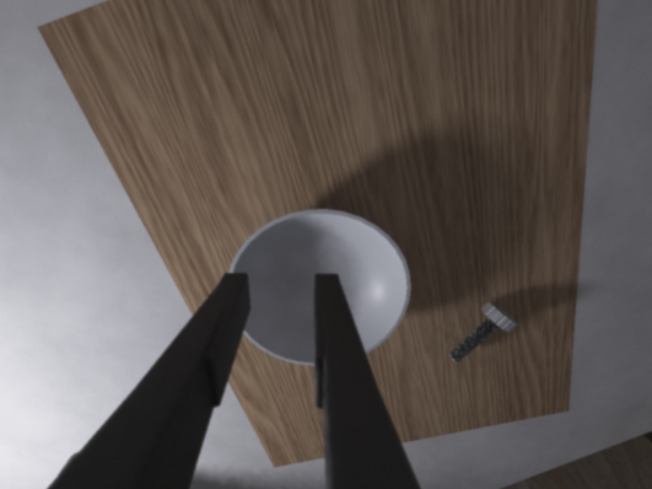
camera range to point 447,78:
20.8 centimetres.
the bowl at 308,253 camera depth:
25.6 centimetres.
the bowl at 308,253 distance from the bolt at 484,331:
18.2 centimetres.
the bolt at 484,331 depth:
28.7 centimetres.
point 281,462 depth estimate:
38.4 centimetres.
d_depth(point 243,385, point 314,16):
13.7 centimetres.
